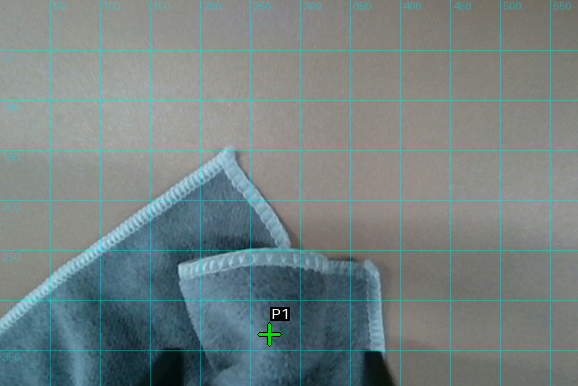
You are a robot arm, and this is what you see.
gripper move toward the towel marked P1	left 0.0 inches; up 1.1 inches; back 1.2 inches
